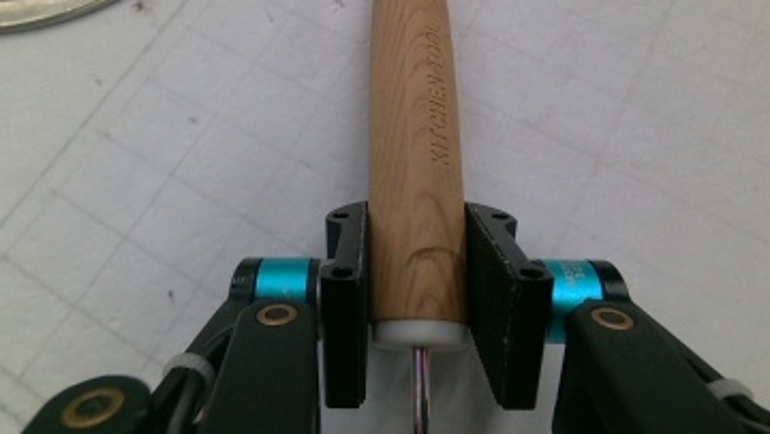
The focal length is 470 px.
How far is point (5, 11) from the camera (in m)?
0.136
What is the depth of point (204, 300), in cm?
11.3
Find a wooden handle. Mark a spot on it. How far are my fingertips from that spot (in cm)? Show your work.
Where the fingertips would meet: pixel (411, 251), depth ≈ 11.4 cm
Wooden handle: pixel (413, 135), depth ≈ 8.9 cm
Forward = object depth − fingertip depth = 8.9 − 11.4 = -2.5 cm
Right of the fingertips ≈ -0.2 cm
Down from the fingertips ≈ -2.4 cm
Distance = √(forward² + right² + down²) = √((-2.5)² + (-0.2)² + (-2.4)²) = 3.5 cm
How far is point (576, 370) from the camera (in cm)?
6.4
